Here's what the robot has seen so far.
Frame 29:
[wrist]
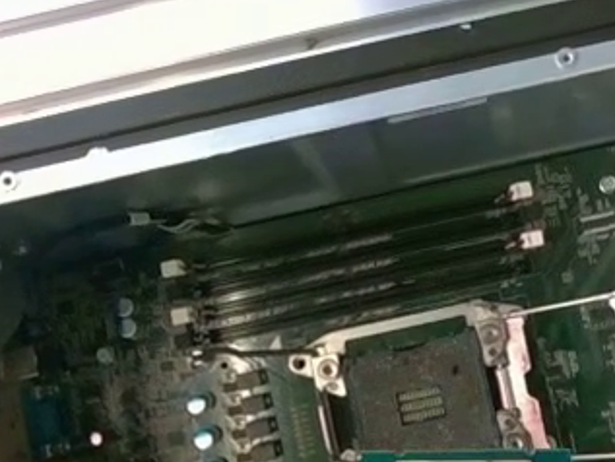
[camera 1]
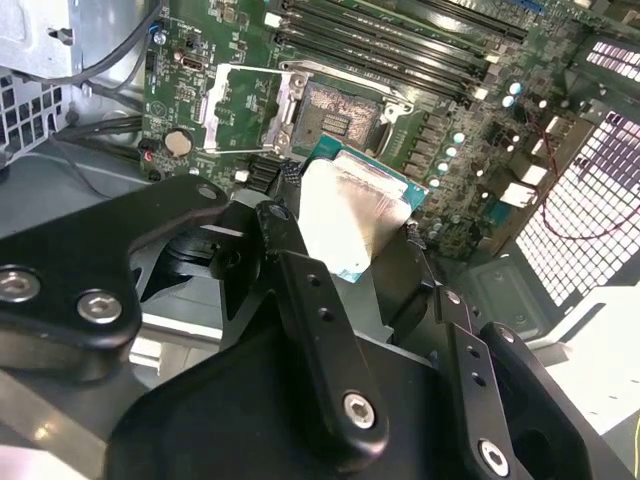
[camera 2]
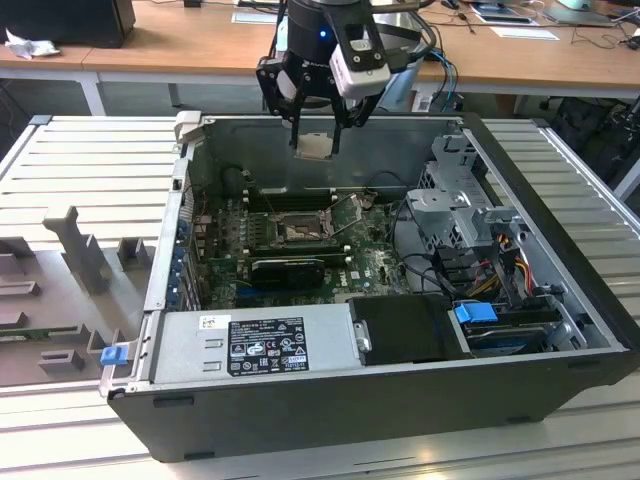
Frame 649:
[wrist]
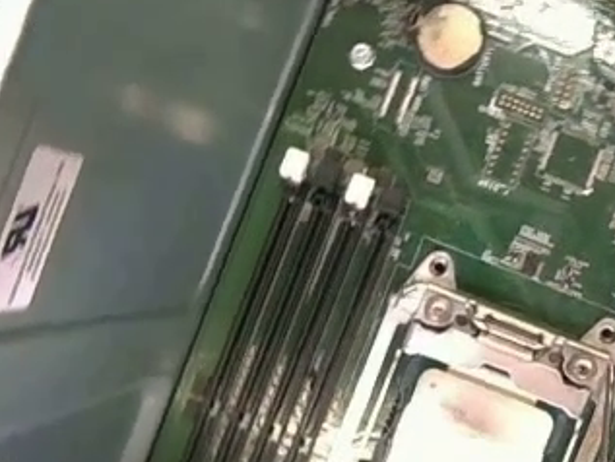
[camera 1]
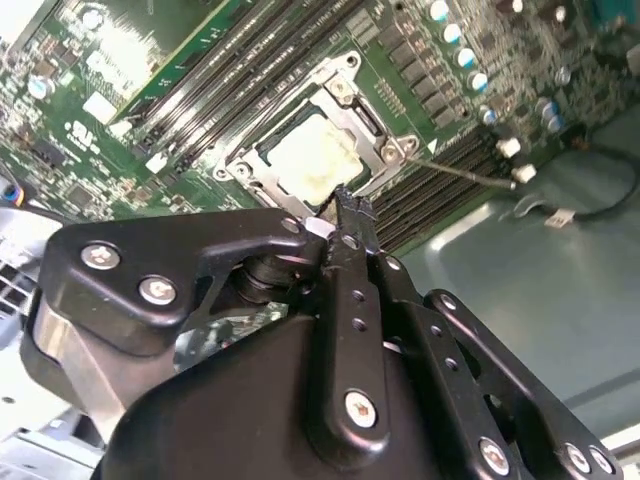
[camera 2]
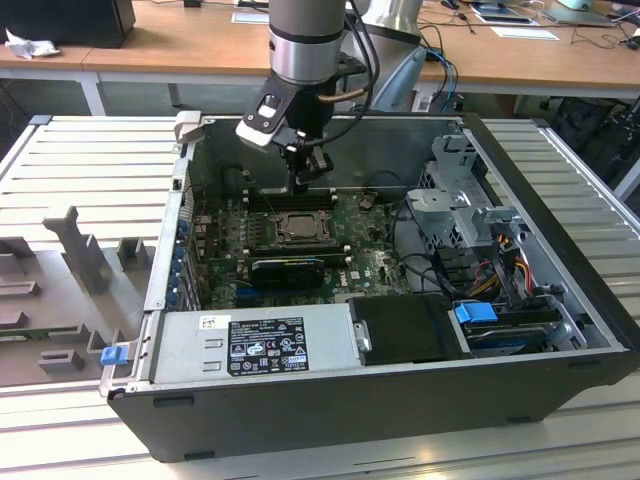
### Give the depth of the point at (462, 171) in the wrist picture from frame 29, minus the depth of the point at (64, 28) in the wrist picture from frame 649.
7.7 inches

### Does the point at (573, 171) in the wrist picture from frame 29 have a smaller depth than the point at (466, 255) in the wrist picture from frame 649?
no

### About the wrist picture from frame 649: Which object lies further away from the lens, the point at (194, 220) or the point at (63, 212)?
the point at (194, 220)

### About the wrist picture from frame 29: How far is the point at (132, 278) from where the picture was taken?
13.6 inches

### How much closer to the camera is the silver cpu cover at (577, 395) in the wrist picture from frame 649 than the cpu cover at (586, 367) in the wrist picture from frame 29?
3.6 inches

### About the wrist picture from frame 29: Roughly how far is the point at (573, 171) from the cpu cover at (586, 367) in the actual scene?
3.3 inches

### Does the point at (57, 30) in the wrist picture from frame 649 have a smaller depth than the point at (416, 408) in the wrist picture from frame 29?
yes

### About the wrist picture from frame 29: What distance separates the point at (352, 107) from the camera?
7.3 inches

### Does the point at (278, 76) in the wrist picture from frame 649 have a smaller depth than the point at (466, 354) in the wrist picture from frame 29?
yes

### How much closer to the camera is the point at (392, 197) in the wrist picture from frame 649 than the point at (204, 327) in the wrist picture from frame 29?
4.4 inches

